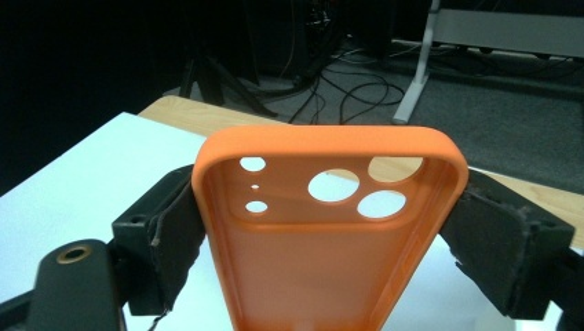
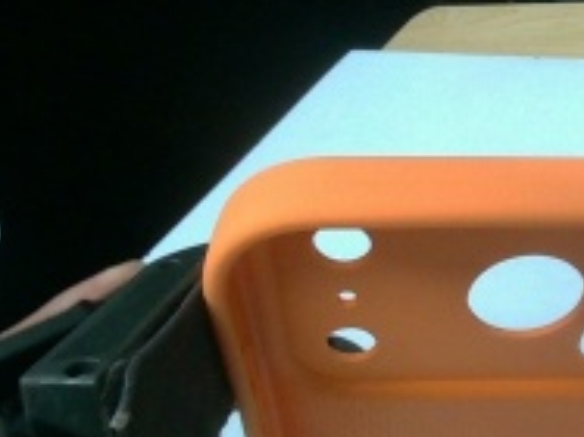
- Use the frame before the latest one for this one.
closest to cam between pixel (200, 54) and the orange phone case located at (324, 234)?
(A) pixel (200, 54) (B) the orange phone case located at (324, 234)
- (B) the orange phone case located at (324, 234)
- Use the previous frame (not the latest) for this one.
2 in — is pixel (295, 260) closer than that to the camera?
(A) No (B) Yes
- (A) No
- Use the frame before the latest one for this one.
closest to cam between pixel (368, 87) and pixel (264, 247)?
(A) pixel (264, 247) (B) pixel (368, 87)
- (A) pixel (264, 247)
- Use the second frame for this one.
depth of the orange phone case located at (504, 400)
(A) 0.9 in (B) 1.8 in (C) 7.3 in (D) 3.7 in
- (D) 3.7 in
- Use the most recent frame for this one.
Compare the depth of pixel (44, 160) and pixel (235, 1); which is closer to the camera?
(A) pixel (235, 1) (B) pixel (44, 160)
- (B) pixel (44, 160)
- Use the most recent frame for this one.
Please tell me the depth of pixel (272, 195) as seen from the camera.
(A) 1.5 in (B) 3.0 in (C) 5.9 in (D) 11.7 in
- (B) 3.0 in
